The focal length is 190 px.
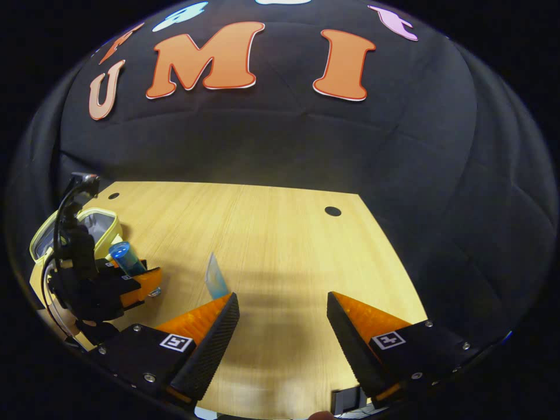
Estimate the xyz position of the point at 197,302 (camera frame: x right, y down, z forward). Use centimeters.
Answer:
(-14.6, 18.5, 27.4)

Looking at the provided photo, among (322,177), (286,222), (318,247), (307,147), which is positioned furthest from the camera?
(322,177)

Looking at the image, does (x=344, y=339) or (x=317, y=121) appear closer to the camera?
(x=344, y=339)

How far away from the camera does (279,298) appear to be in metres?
0.302

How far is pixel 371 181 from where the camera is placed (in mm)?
652

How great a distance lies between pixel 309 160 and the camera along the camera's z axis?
610mm

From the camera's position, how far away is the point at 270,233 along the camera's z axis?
46.0 centimetres

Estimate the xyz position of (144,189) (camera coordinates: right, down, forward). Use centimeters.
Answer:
(-55.5, -9.9, 62.6)

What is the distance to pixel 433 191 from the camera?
0.587m

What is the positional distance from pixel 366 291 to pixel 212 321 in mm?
324

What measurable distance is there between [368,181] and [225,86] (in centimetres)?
61.5

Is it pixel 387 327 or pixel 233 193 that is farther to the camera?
pixel 233 193

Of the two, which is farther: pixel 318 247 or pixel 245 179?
pixel 245 179

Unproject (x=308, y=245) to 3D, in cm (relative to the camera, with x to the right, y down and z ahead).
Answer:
(6.8, 9.5, 43.0)

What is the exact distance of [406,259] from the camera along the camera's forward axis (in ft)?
2.388

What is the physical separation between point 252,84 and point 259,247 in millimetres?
504

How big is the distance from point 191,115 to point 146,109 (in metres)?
0.194

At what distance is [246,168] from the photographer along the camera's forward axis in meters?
0.638

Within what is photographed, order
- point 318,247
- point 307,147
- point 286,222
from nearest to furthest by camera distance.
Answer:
1. point 318,247
2. point 286,222
3. point 307,147

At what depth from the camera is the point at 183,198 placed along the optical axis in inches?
23.02

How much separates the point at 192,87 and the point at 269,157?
380mm

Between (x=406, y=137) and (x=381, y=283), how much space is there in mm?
551

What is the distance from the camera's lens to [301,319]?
264 mm
